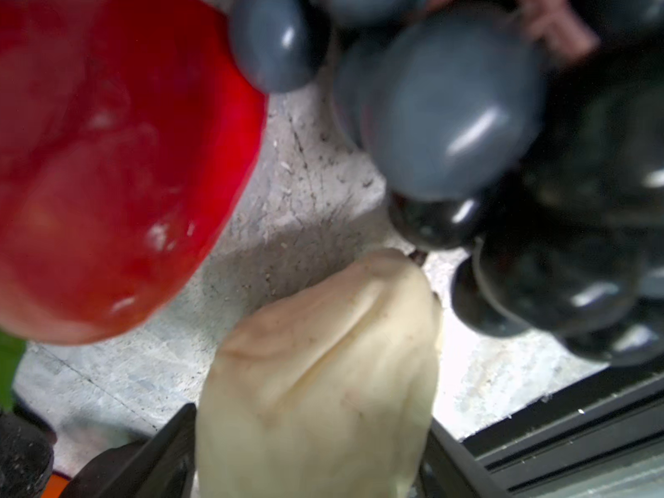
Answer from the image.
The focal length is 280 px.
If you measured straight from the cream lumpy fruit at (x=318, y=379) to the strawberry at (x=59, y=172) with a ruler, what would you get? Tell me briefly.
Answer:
Roughly 5.7 centimeters in a straight line.
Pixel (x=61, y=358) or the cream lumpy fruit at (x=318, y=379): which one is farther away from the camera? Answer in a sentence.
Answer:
It's pixel (x=61, y=358).
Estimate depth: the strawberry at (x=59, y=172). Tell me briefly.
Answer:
Depth: 3.7 centimeters.
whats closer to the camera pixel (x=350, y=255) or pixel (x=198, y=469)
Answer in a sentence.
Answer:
Pixel (x=198, y=469) is nearer.
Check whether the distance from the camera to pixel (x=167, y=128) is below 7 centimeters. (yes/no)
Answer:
yes
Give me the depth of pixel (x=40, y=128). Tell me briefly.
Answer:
Approximately 3.5 centimeters.
